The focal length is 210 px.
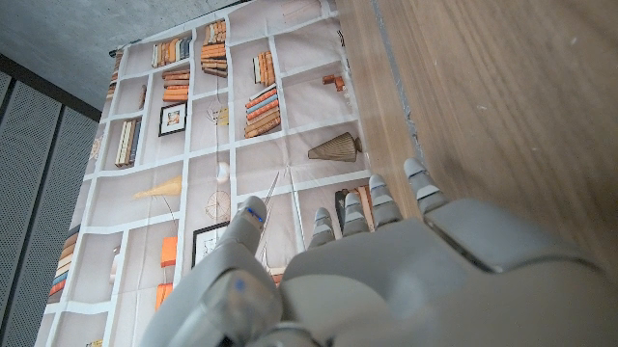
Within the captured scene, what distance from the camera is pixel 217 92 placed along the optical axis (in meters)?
0.652

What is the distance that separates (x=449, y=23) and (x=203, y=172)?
56.4cm

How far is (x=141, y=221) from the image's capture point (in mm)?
546

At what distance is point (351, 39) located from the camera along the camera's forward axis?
513 mm

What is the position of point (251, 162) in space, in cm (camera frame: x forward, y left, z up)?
(54.9, 15.0, 5.0)

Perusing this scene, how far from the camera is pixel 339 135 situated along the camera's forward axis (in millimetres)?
533

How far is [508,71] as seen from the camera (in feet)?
0.384

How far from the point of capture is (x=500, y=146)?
12.9cm

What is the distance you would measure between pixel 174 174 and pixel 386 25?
1.892 ft

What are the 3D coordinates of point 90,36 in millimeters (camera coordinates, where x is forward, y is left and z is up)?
(909, 934, 578)

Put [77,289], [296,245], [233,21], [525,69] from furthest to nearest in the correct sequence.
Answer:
[233,21]
[77,289]
[296,245]
[525,69]

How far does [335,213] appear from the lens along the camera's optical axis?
47.1 cm

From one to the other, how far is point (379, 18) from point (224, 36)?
629mm

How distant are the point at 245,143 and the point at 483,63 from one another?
521mm

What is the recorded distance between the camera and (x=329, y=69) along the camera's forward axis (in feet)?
1.982

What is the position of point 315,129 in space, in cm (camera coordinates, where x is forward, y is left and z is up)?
(55.0, -1.4, 12.8)

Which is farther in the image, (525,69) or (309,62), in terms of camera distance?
(309,62)

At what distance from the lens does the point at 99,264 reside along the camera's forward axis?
0.524 meters

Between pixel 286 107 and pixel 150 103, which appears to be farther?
pixel 150 103

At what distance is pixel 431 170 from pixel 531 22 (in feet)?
0.434

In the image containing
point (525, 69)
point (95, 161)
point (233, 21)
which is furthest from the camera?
point (233, 21)

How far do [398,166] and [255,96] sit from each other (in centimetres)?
46.9

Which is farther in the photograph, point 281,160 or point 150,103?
point 150,103
